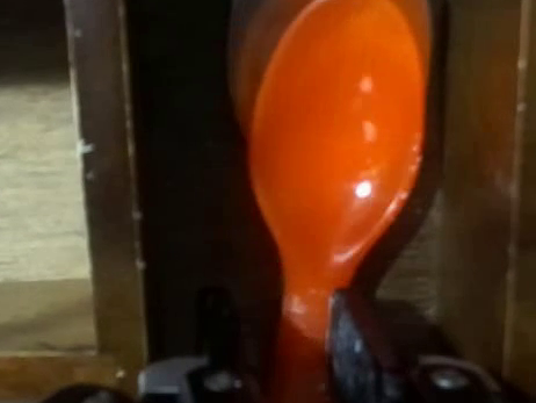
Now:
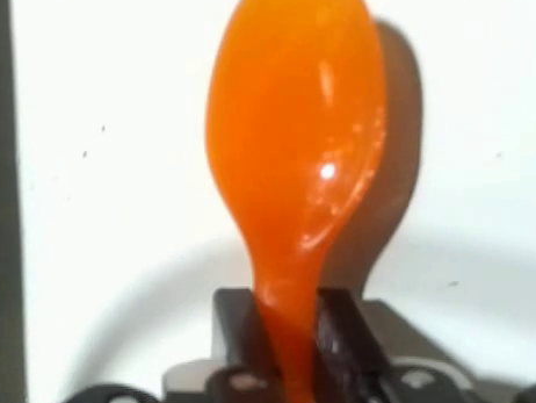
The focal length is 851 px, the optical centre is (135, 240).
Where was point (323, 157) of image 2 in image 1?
moved
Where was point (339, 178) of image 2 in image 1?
moved
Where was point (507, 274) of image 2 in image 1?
out of view
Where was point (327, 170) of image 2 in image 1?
moved
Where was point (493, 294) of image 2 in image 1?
out of view
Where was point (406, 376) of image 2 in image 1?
on the gripper
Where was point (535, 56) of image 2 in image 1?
out of view
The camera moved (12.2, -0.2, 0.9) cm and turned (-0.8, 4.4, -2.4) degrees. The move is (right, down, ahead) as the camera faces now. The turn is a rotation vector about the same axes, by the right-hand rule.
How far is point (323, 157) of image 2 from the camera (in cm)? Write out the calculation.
In image 1: it moved, so can't triangulate
Depth ≈ 15.7 cm
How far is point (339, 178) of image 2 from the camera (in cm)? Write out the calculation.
In image 1: it moved, so can't triangulate
Depth ≈ 15.6 cm
